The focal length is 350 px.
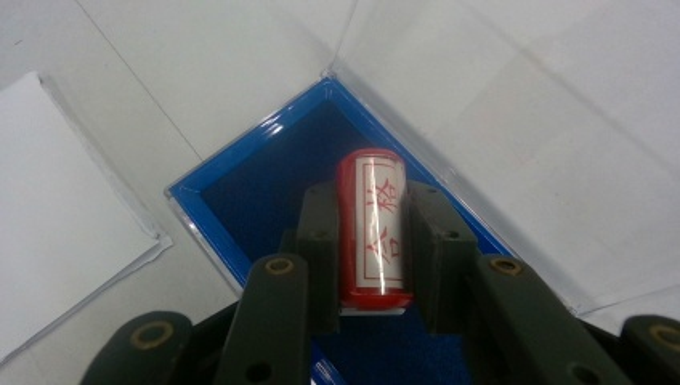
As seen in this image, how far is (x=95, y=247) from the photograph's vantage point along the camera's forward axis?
13.7 cm

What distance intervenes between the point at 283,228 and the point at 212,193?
0.100ft

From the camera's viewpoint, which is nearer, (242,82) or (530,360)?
(530,360)

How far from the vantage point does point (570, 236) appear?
0.15m

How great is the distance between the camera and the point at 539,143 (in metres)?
0.16

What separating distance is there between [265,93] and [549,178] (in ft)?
0.45

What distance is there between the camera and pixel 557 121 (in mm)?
167

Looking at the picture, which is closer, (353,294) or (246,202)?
(353,294)

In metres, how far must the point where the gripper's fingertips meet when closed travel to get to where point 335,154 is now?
0.04

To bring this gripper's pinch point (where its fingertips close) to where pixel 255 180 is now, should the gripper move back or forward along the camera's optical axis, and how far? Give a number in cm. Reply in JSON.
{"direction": "forward", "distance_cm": 2.4}

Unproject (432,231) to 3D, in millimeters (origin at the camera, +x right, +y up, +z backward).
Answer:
(20, -9, -76)

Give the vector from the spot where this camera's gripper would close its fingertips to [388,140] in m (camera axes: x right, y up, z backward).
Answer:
(0.011, 0.027, -0.029)

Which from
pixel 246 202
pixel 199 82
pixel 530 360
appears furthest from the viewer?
pixel 199 82

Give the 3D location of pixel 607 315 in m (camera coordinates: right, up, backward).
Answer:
(0.108, -0.050, -0.139)

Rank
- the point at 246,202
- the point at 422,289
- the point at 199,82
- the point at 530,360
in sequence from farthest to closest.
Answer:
the point at 199,82 > the point at 246,202 > the point at 422,289 > the point at 530,360

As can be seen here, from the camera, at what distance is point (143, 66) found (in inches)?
6.69

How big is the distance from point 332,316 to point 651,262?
0.495 feet

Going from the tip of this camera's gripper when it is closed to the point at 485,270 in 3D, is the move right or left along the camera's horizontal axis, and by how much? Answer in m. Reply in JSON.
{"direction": "right", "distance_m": 0.020}

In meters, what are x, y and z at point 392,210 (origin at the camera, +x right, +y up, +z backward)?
(0.014, -0.005, -0.092)

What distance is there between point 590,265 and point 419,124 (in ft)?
0.31

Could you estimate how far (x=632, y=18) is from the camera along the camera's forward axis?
0.627 ft

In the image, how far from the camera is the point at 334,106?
14.8 cm

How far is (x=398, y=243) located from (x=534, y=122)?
120mm

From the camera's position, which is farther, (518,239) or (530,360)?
(518,239)

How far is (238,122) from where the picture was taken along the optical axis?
0.530ft

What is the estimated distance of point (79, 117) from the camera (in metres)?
0.16

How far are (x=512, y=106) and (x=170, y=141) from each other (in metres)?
0.16
